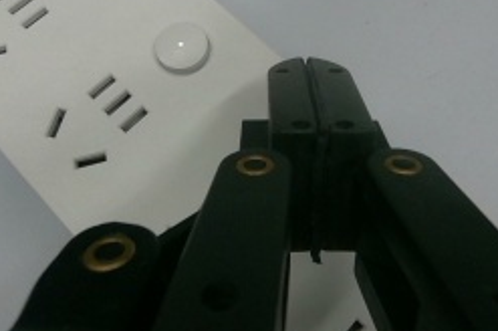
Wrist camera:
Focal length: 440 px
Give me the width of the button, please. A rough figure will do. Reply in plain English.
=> The real width of the button is roughly 13 millimetres.
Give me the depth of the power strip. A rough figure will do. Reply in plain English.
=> In this image, the depth of the power strip is roughly 116 millimetres.
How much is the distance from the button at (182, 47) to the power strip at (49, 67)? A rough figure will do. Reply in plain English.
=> The distance separating the button and the power strip is roughly 36 millimetres.
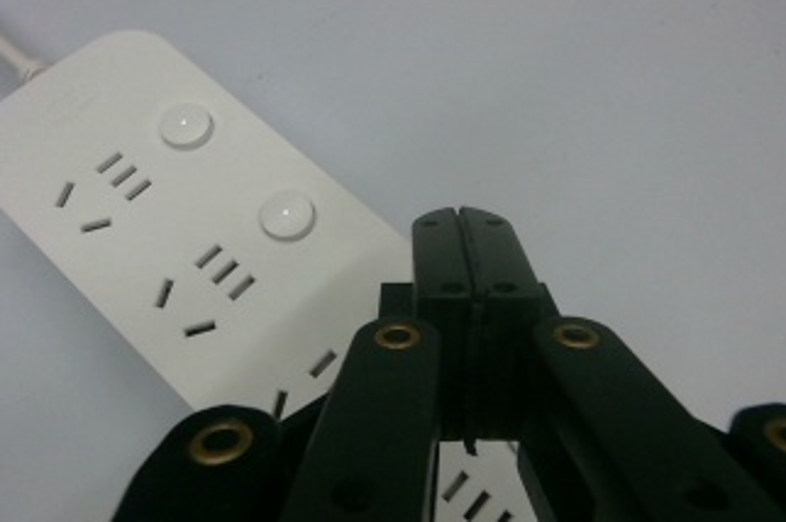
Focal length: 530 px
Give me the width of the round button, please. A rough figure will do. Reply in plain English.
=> The real width of the round button is roughly 14 millimetres.
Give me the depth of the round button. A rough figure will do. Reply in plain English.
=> In this image, the depth of the round button is roughly 143 millimetres.
